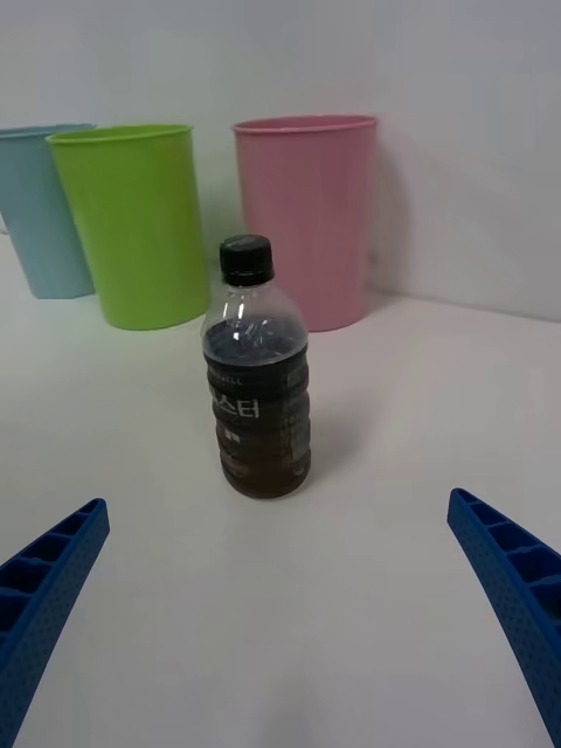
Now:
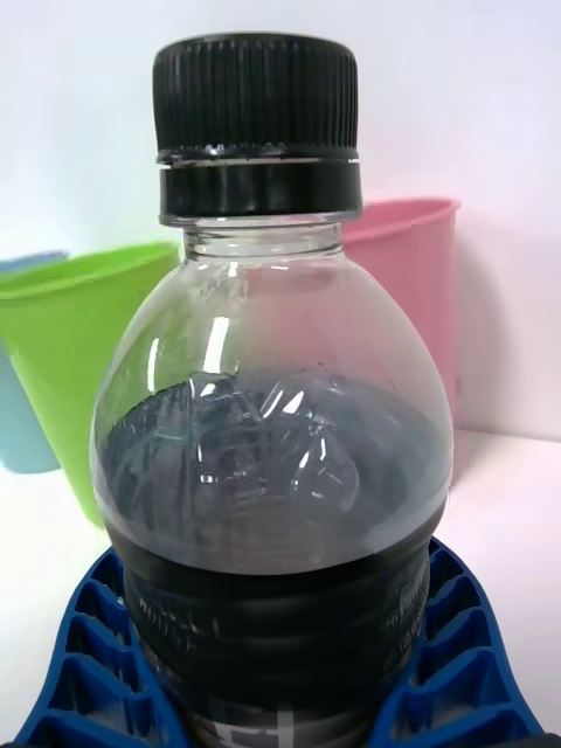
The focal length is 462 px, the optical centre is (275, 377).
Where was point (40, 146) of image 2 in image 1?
[73, 24]
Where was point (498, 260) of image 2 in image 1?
[409, 166]
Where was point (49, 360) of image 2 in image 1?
[102, 188]
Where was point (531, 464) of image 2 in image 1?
[412, 312]
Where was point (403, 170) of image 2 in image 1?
[356, 92]
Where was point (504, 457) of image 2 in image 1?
[397, 308]
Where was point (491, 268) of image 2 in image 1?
[404, 172]
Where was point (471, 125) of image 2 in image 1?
[402, 66]
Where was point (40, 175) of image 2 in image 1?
[70, 51]
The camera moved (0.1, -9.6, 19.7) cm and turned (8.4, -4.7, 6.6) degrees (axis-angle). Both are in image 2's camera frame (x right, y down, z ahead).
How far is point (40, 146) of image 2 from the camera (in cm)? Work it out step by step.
Same point in image 1: (73, 24)
Lens distortion: too large to triangulate
Estimated depth ≈ 56.3 cm
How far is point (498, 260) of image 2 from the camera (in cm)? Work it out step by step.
Same point in image 1: (409, 166)
Lens distortion: small
With the camera's turn undone = (409, 166) rotated by (-8.4, 4.7, -6.6) degrees = (421, 224)
Parallax in x = 421 − 498 = -77 px
Pixels from centre = 421 − 275 = 146 px
Depth = (focal length × move right − pixels from centre × move ahead) ÷ parallax = (462 × 0.1 − 146 × 19.7) ÷ (-77) = (46.2 − 2876.2) ÷ (-77) = -2830 ÷ (-77) = 36.8 cm
